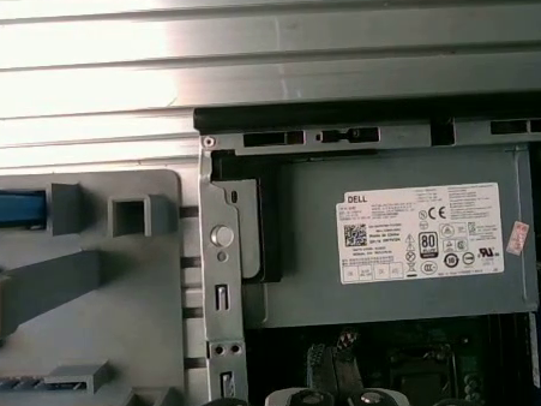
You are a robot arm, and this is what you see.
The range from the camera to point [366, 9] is 368 millimeters.
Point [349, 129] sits 207 millimeters from the camera.
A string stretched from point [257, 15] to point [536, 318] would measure 310 millimeters.
